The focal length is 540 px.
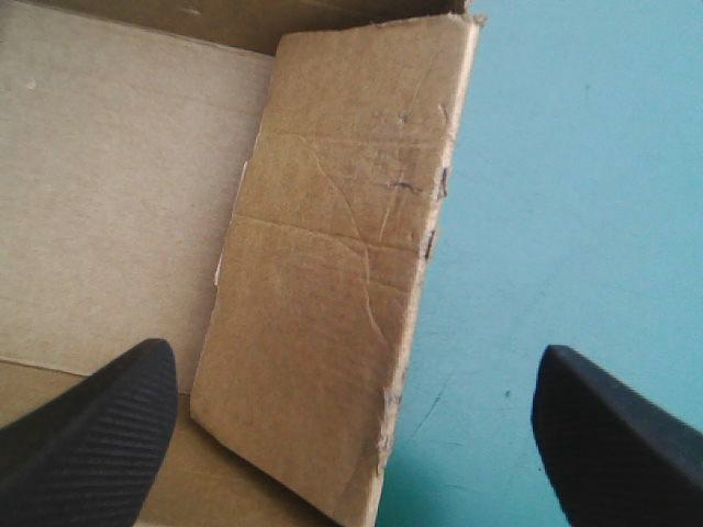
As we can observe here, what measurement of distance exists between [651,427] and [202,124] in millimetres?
245

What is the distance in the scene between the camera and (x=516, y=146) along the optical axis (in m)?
0.295

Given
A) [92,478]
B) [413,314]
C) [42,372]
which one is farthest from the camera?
[42,372]

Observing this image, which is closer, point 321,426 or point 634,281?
point 321,426

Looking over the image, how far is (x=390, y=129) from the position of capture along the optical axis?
0.197 metres

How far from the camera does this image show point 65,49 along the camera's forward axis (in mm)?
275

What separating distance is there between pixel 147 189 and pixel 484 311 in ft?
0.610

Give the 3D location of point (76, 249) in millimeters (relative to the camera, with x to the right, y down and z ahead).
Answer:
(-136, 6, 272)

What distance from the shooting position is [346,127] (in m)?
0.213

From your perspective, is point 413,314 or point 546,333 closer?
point 413,314

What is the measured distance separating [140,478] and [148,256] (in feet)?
0.604

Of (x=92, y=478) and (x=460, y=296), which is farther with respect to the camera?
(x=460, y=296)

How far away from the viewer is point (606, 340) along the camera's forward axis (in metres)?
0.294

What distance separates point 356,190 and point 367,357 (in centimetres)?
6.1

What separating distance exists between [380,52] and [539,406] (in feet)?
0.470

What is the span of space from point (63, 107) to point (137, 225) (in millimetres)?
70

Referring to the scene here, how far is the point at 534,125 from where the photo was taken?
296mm

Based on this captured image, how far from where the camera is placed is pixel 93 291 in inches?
10.68

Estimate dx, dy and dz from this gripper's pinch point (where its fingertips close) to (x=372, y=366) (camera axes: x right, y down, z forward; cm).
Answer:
(0.6, 1.1, 6.0)

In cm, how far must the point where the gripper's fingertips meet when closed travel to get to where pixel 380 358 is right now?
6.0

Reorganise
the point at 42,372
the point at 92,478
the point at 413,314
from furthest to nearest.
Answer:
the point at 42,372 → the point at 413,314 → the point at 92,478

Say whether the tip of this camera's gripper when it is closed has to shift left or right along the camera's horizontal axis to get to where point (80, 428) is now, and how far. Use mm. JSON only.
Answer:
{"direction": "left", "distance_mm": 42}

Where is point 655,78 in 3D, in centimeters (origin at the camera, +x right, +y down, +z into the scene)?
(16.9, -8.8, 30.3)

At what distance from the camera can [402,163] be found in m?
0.191

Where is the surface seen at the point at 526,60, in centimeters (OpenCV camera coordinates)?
(9.6, -9.7, 29.8)

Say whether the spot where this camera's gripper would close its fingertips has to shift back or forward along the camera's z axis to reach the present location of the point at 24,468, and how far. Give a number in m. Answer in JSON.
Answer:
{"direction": "back", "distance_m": 0.052}

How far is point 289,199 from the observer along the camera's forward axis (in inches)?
8.95
